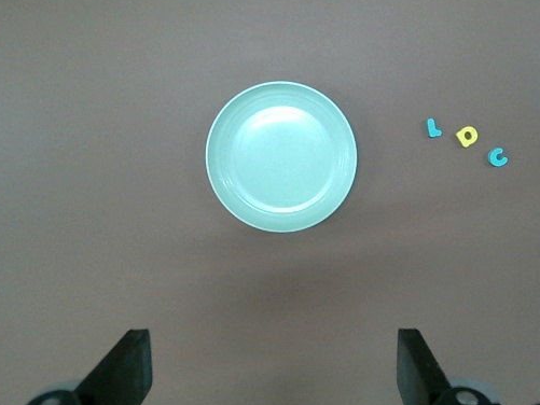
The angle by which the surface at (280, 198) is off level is 2°.
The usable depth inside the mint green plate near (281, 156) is 18 mm.
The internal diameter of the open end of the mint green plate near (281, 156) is 184 mm.
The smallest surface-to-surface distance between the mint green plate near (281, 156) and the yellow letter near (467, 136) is 141 mm.
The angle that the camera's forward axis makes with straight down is 11°.
